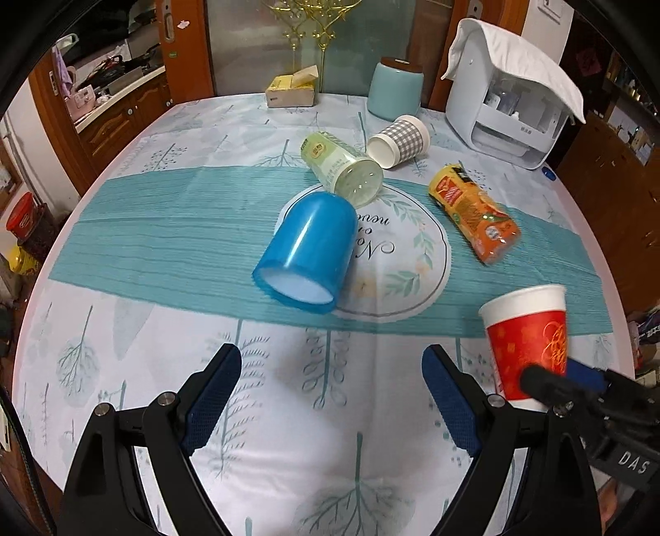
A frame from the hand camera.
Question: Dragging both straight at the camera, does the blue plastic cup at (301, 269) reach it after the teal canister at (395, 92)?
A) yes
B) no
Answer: B) no

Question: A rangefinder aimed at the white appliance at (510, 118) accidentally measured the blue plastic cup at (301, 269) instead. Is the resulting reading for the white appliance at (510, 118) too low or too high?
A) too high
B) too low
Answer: B) too low

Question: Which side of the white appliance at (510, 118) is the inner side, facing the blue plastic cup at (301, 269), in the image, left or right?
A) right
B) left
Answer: B) left

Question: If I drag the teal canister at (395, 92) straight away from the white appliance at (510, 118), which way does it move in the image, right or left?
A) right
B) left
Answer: B) left

